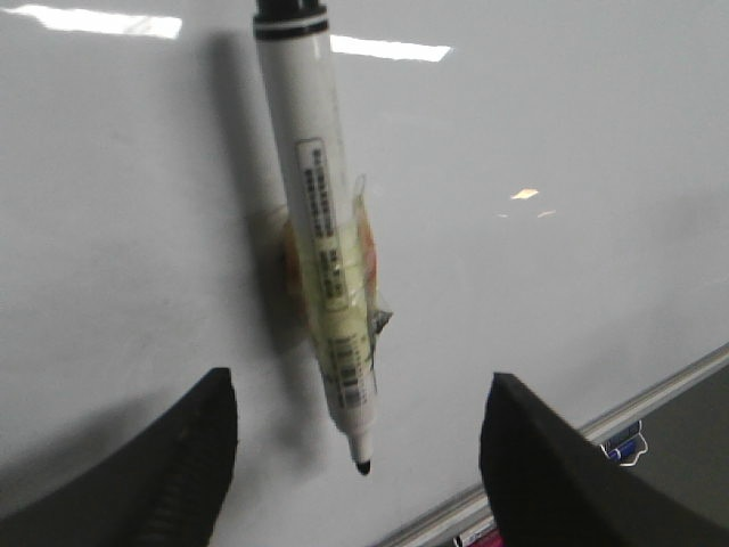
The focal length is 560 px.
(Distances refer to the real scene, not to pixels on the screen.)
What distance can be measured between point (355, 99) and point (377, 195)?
1.06 inches

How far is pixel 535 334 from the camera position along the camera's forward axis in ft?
0.757

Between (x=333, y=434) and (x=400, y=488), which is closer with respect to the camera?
(x=333, y=434)

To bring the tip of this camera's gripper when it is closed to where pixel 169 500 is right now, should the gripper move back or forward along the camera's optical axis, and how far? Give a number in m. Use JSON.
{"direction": "back", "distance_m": 0.043}

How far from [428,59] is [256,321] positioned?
0.082 metres

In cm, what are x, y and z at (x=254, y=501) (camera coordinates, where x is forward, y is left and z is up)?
(16.4, 3.2, -7.3)

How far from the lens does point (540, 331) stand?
9.16 inches

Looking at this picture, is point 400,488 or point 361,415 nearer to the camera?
point 361,415

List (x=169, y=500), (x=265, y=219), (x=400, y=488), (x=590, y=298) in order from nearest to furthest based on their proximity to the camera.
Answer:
(x=169, y=500) < (x=265, y=219) < (x=400, y=488) < (x=590, y=298)

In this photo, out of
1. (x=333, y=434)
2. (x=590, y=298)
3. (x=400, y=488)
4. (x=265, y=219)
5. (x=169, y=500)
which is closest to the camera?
(x=169, y=500)

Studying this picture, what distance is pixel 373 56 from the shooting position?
5.48 inches

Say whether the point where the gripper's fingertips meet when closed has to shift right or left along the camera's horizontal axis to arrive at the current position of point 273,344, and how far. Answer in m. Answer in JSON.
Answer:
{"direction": "left", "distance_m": 0.024}

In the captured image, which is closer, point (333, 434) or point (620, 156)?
point (333, 434)

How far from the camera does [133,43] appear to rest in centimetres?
10.7

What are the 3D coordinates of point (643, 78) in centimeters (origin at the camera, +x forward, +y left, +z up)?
(21.7, -10.6, 6.6)

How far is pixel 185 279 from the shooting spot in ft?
0.421

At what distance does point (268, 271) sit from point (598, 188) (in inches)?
5.72

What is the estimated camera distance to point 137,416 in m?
0.133

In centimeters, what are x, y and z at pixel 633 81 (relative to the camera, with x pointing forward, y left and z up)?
(21.3, -10.1, 6.4)

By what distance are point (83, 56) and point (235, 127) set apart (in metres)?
0.032

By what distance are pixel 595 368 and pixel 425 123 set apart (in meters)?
0.186

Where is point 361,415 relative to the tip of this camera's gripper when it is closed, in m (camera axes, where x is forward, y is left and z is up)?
(0.038, 0.001, -0.012)

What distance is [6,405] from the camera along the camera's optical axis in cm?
11.4

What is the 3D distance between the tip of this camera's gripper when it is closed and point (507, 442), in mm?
31

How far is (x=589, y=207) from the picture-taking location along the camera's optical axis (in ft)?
0.734

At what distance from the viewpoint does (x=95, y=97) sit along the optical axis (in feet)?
0.345

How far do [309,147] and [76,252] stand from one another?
0.051m
